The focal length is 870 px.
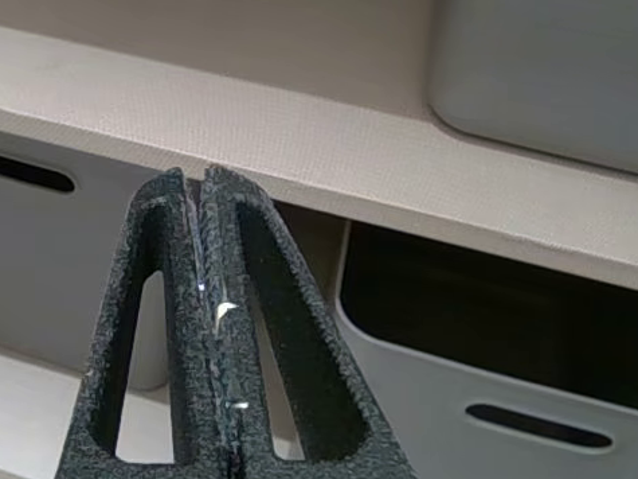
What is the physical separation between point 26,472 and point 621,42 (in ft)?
1.864

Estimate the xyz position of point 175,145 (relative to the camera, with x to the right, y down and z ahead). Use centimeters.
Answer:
(-7.2, -4.6, 42.5)

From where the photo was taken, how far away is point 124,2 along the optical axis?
49.5 cm

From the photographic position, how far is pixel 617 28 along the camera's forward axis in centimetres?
40.0

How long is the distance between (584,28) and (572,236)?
9.3cm

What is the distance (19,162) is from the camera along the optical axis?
1.879 ft

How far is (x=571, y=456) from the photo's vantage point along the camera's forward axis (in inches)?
22.15

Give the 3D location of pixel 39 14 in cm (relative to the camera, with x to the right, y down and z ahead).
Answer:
(-15.8, -12.9, 47.4)

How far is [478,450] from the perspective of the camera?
57.1cm

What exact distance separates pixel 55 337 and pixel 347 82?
40.2cm

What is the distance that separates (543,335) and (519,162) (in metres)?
0.413

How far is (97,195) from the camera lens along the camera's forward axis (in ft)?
1.945

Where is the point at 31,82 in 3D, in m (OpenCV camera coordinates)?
(-0.150, -0.082, 0.435)

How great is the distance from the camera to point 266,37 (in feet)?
1.626

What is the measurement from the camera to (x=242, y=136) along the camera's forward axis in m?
0.438

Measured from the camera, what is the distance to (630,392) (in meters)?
0.708

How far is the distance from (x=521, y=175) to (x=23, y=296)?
0.437 metres
